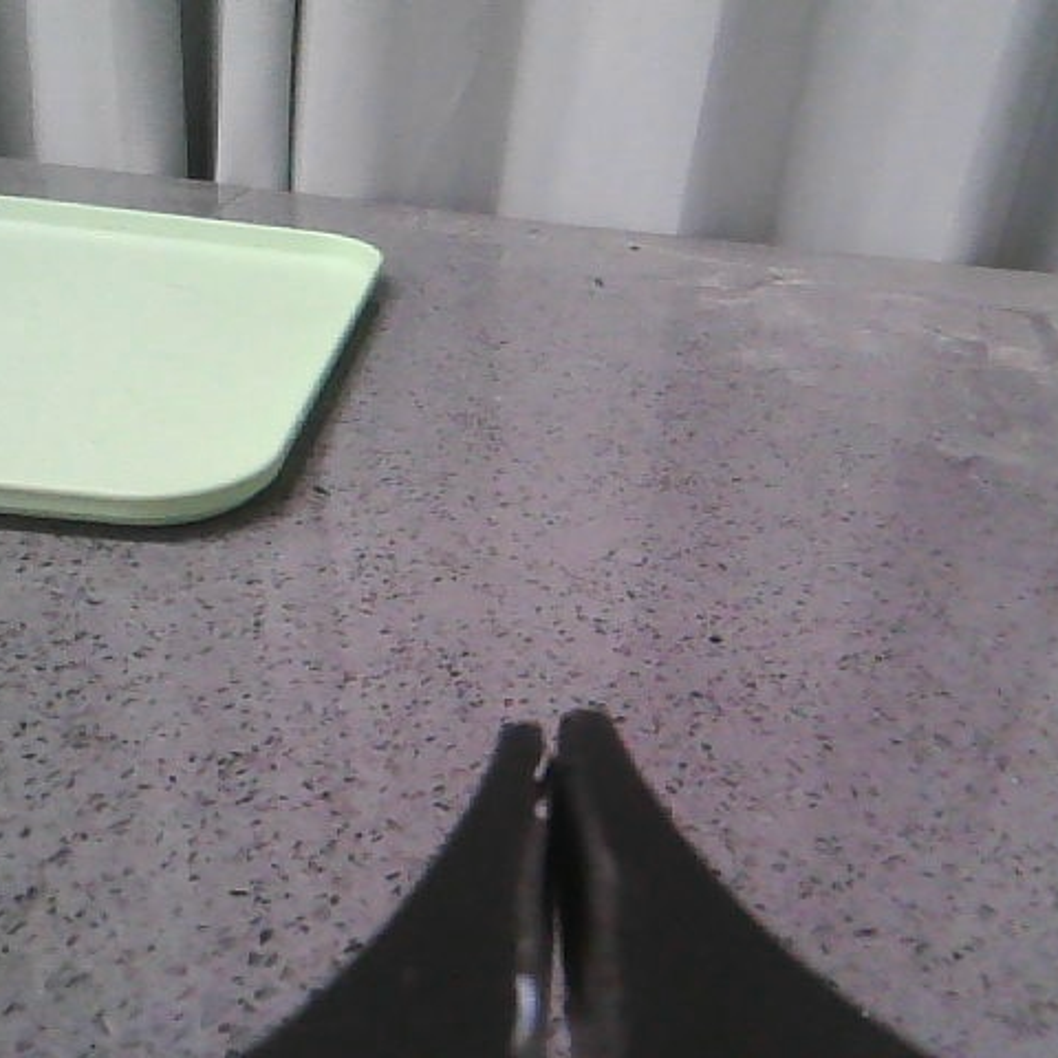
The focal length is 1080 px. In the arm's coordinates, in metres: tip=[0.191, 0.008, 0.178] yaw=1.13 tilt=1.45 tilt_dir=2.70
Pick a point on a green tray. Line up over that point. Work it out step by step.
Green tray: pixel (60, 362)
Going straight down, the gripper lands: below the image
Error right in the image ≈ -0.171 m
Error up in the image ≈ 0.268 m
Image right, in the arm's axes = (cos(yaw), sin(yaw)) = (cos(1.13), sin(1.13)) = (0.427, 0.904)
Image up, in the arm's axes = (-sin(yaw), cos(yaw)) = (-0.904, 0.427)
Move = error right · image right + error up · image up = -0.171 · (0.427, 0.904) + 0.268 · (-0.904, 0.427) = (-0.315, -0.040) m
New position = tip + move = (0.191, 0.008) + (-0.315, -0.040) = (-0.124, -0.032) m
Length of the move = √((-0.315)² + (-0.040)²) = 0.318 m
Lined up to begin with (within 0.02 m)? 0.318 ≥ 0.02, so no
